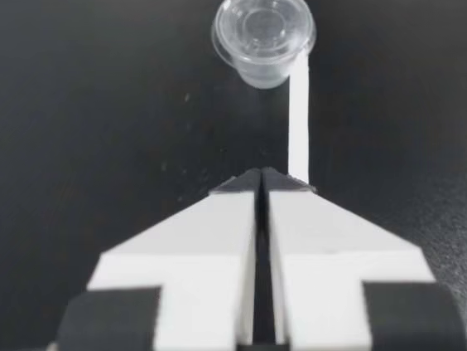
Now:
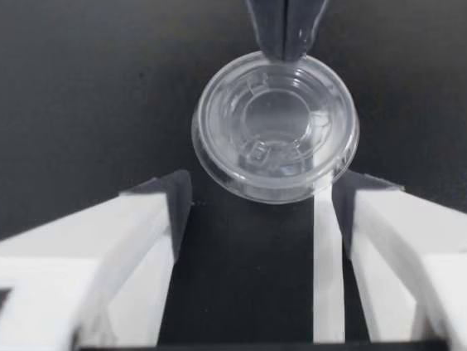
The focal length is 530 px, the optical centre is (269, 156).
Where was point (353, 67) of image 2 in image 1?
[318, 2]
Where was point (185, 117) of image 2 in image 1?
[206, 34]
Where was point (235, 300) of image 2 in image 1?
[240, 141]
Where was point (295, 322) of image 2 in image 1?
[277, 152]
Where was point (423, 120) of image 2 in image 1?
[362, 35]
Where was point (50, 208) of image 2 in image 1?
[122, 90]
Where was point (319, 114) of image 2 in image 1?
[291, 23]
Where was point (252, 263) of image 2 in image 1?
[251, 120]
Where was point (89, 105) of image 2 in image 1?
[142, 27]
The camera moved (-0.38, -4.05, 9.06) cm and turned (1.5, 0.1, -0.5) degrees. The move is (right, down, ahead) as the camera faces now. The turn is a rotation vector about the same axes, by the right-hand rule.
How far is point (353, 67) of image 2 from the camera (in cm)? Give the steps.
Match in image 1: (318, 2)
Lens distortion: small
Without the rotation = (318, 2) rotated by (-1.5, -0.1, 0.5) degrees = (318, 17)
Disparity in y = 17 - 67 = -50 px
Pixels from centre = 17 - 156 = -139 px
Depth = (focal length * move down - pixels from centre * move ahead) / disparity = (530 * (-4.05) - (-139) * 9.06) / (-50) = (-2146.5 - (-1259.34)) / (-50) = -887.16 / (-50) = 17.7 cm
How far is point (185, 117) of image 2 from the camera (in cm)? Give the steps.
Match in image 1: (206, 34)
Lens distortion: small
Without the rotation = (206, 34) rotated by (-1.5, -0.1, 0.5) degrees = (206, 48)
Disparity in y = 48 - 117 = -69 px
Pixels from centre = 48 - 156 = -108 px
Depth = (focal length * move down - pixels from centre * move ahead) / disparity = (530 * (-4.05) - (-108) * 9.06) / (-69) = (-2146.5 - (-978.48)) / (-69) = -1168.02 / (-69) = 16.9 cm
